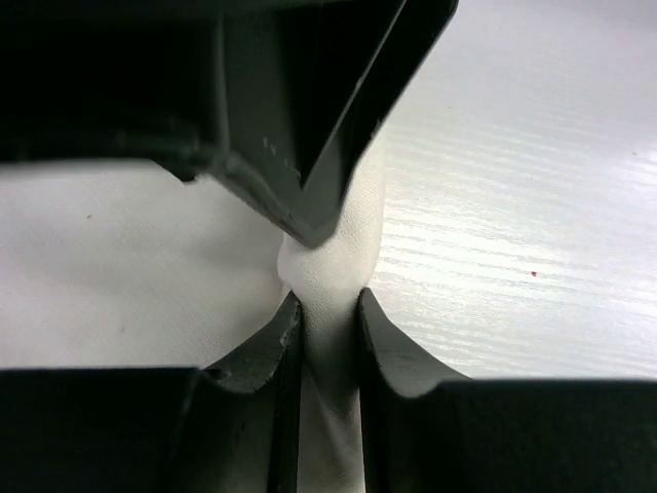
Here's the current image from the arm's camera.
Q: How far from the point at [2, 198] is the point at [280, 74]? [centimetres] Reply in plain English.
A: That's roughly 15.7 cm.
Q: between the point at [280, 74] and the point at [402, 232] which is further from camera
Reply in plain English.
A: the point at [402, 232]
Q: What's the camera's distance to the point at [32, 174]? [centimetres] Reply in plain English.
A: It's about 16.4 cm away.
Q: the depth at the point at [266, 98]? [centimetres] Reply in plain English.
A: Its depth is about 6.7 cm.
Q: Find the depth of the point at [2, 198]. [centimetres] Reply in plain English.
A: Maybe 16.2 cm.
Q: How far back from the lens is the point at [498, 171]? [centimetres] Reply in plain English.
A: It's roughly 17.1 cm from the lens.
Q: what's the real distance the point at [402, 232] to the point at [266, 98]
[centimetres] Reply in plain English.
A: Best guess: 10.7 cm.
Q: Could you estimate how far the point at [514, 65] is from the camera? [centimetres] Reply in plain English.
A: That's 17.8 cm.
